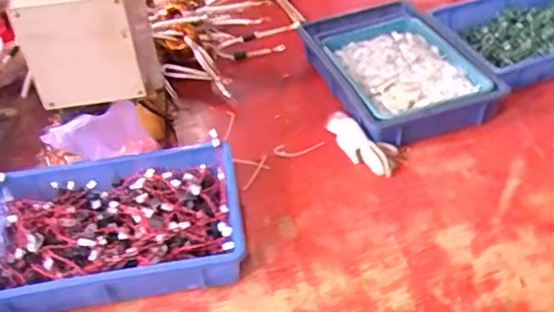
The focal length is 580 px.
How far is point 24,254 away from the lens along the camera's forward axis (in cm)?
93.0

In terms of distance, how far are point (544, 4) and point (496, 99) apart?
45.8cm

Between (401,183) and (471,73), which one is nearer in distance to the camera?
(401,183)

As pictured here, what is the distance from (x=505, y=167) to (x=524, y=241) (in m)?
0.18

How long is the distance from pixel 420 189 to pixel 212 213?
0.38m

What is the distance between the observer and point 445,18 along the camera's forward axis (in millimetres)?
1411

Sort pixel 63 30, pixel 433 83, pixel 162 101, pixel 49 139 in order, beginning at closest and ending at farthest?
pixel 63 30
pixel 49 139
pixel 433 83
pixel 162 101

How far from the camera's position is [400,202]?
3.334 ft

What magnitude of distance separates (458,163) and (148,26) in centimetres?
77.1

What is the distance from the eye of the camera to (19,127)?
123.0 cm

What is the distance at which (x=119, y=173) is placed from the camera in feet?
3.46

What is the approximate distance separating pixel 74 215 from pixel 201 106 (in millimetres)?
433

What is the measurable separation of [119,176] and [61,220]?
0.442ft

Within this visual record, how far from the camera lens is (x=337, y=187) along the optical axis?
1061 mm

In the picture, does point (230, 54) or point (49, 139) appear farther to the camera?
point (230, 54)

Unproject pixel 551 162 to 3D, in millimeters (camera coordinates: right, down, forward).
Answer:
(505, 12, 1074)

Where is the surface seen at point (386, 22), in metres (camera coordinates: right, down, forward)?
(0.261, -0.318, 1.386)

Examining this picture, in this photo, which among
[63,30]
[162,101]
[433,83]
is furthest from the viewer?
[162,101]

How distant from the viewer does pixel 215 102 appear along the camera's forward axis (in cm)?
132.7

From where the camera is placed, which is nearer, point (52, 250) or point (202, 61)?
point (52, 250)

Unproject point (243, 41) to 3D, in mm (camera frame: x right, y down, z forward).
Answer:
(-81, -280, 1410)

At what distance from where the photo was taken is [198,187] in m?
1.02

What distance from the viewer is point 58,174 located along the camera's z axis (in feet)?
3.48
